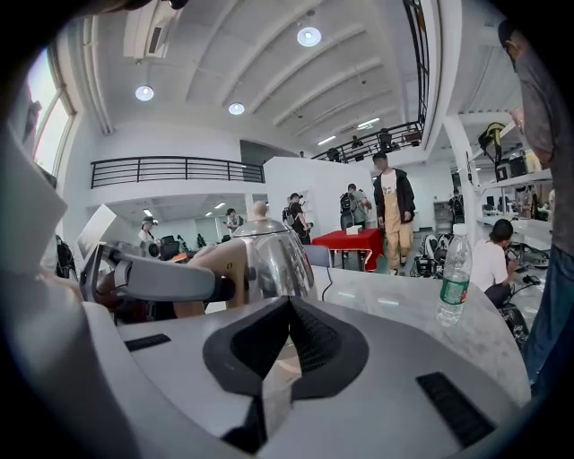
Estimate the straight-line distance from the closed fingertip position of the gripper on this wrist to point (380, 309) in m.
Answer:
0.384

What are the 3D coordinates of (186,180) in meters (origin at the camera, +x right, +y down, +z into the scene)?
(-3.151, -1.513, 3.411)

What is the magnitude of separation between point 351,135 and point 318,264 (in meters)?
7.993

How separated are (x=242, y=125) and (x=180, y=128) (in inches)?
98.04

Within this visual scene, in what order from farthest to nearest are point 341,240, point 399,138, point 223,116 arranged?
point 223,116, point 399,138, point 341,240

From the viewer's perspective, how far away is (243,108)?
3.400m

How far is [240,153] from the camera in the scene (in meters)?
4.803

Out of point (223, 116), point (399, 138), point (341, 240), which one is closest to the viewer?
point (341, 240)

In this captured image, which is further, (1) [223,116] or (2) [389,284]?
(1) [223,116]

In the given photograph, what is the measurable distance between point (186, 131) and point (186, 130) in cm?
4.0

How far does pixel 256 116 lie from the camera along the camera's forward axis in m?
5.066

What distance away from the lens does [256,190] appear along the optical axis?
4.990 metres

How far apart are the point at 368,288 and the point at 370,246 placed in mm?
1035

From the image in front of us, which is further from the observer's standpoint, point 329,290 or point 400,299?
point 329,290

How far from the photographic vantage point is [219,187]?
4101 mm

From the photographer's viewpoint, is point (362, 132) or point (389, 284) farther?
point (362, 132)

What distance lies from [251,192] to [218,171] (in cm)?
140.9

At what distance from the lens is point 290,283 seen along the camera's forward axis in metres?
0.175

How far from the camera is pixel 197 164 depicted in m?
3.685

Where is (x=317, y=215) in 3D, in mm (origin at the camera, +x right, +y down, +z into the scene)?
(794, -414, 3807)

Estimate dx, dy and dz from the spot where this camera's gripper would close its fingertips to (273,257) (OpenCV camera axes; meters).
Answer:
(-0.013, -0.017, 0.068)

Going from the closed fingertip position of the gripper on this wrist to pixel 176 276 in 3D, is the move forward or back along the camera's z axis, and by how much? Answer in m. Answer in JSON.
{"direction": "back", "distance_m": 0.025}

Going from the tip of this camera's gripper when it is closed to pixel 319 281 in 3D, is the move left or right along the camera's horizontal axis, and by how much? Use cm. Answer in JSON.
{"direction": "right", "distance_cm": 14.4}

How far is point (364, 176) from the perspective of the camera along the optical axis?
9.777ft

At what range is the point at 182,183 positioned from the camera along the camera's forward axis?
131.87 inches

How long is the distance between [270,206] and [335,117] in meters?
5.542

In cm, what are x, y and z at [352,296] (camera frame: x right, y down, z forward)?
(22.0, 23.0, 41.6)
